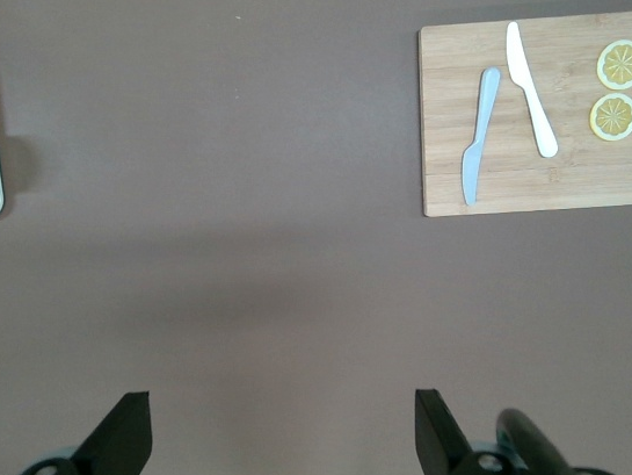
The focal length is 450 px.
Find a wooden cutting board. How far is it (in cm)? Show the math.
Position in the image: (594, 173)
Edges: (546, 18), (558, 208)
Apparent size = sqrt((558 - 546)**2 + (208 - 18)**2) = 190 px
Physical size ~ 24.2 cm
Depth = focal length * physical size / apparent size = 450 * 24.2 / 190 = 57.3 cm
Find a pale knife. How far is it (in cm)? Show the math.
Position in the image: (545, 138)
Edges: (506, 28), (550, 156)
Apparent size = sqrt((550 - 506)**2 + (156 - 28)**2) = 135 px
Physical size ~ 17.3 cm
Depth = focal length * physical size / apparent size = 450 * 17.3 / 135 = 57.7 cm
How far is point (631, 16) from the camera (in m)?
0.557
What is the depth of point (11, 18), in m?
0.575
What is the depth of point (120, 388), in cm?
64.6
